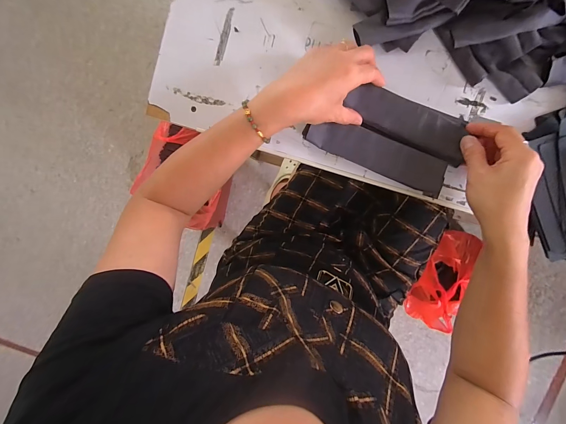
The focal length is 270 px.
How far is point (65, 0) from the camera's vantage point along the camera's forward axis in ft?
3.968

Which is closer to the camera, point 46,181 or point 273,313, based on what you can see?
point 273,313

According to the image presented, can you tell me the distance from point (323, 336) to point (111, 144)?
1369mm

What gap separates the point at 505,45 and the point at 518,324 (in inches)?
13.18

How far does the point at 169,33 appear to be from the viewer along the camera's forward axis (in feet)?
1.297

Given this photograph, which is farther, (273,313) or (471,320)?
(471,320)

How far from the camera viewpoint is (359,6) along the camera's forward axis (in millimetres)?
352

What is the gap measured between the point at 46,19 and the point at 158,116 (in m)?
1.397

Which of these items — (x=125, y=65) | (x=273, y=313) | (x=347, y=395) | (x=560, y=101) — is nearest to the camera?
(x=347, y=395)

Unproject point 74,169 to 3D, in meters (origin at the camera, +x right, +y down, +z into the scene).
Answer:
(-0.964, -0.195, 1.266)

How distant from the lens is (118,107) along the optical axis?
1.238 meters

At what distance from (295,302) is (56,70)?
1574mm

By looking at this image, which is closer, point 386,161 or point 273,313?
point 273,313

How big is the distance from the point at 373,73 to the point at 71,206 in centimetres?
148.7

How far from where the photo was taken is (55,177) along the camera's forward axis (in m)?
1.273

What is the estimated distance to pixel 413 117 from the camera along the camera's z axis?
1.166 feet

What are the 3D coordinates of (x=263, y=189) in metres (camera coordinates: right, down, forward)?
(-0.081, -0.095, 1.175)

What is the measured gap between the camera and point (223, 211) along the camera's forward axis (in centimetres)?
118.9

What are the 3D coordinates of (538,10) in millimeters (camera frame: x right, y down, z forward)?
(283, -223, 301)

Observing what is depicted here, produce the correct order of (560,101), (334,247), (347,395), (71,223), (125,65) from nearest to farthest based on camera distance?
(347,395) → (560,101) → (334,247) → (125,65) → (71,223)

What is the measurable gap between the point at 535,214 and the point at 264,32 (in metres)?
0.448

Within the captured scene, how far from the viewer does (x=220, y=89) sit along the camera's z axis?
1.307ft

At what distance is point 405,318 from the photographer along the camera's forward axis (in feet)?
3.832
